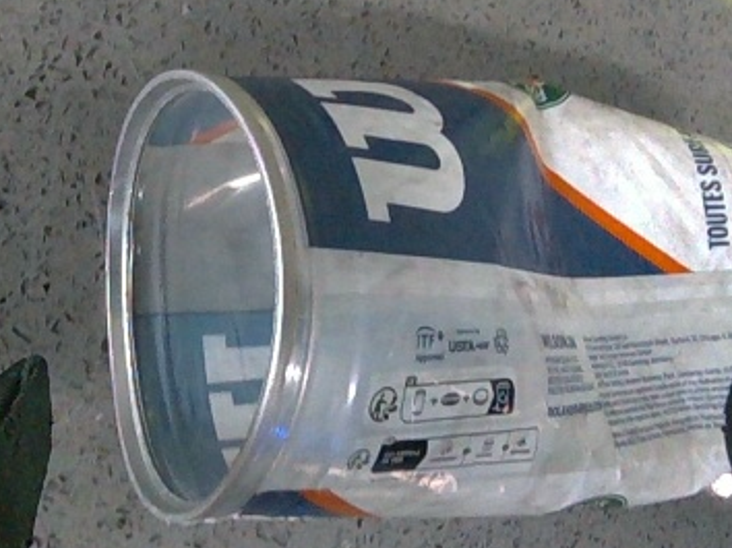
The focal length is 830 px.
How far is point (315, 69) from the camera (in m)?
0.20
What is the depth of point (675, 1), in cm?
28.6
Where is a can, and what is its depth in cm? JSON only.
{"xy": [400, 298], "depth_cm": 12.9}
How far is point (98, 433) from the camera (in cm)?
17.2
